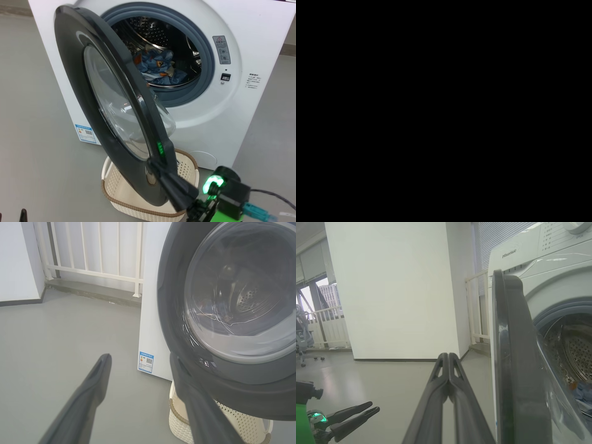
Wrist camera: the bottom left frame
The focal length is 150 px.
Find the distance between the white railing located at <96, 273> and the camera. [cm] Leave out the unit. 151.9
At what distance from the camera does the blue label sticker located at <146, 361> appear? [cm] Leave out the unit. 69.5
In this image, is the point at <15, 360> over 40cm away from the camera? yes
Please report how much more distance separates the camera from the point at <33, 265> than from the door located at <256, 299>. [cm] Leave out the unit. 91.4
